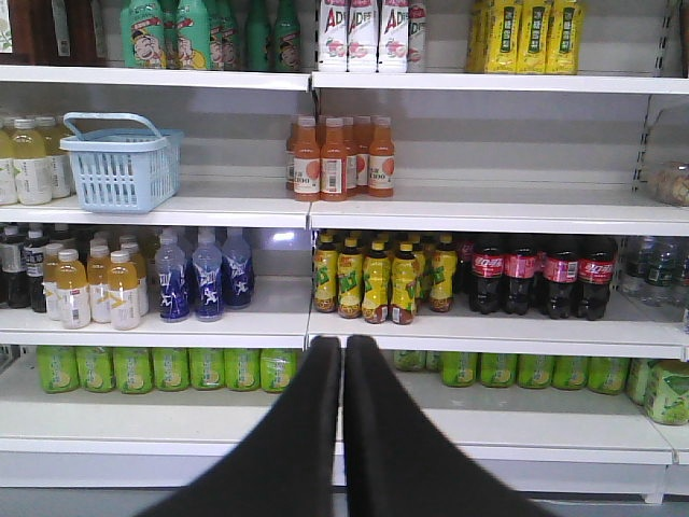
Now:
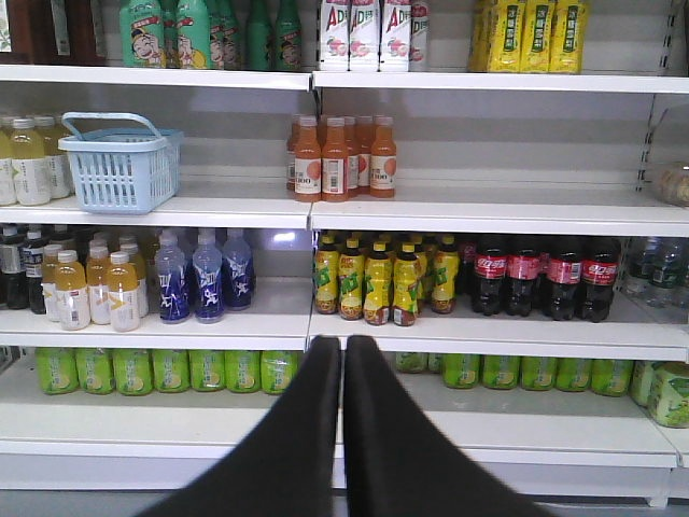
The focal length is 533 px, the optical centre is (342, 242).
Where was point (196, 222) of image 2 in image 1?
[196, 221]
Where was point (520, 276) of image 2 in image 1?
[517, 275]
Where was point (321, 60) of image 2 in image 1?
[320, 61]
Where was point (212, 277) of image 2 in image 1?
[212, 276]
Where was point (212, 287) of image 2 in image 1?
[212, 285]
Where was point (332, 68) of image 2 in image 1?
[331, 69]
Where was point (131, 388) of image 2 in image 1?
[132, 386]
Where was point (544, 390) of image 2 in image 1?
[541, 388]
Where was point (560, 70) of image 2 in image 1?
[556, 71]
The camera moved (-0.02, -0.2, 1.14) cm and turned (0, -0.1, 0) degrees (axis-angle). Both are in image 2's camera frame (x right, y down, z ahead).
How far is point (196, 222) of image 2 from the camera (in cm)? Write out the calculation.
Same point in image 1: (196, 221)
Lens distortion: small
With the camera's turn undone = (196, 221) rotated by (0, 0.1, 0) degrees = (197, 221)
Disparity in x = 197 - 196 = 1 px, too small to triangulate
Depth ≈ 115.6 cm
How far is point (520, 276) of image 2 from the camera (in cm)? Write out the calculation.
Same point in image 1: (517, 275)
Lens distortion: small
With the camera's turn undone = (517, 275) rotated by (0, 0.1, 0) degrees = (518, 275)
Disparity in x = 518 - 520 = -2 px, too small to triangulate
Depth ≈ 132.7 cm
